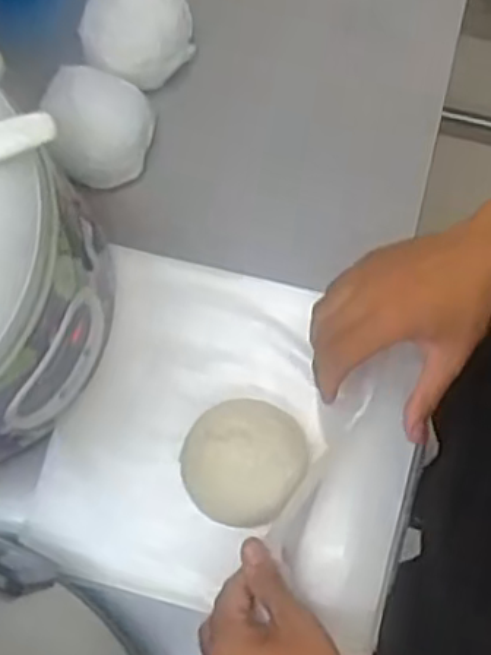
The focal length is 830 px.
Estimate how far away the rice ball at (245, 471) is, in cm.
60.8
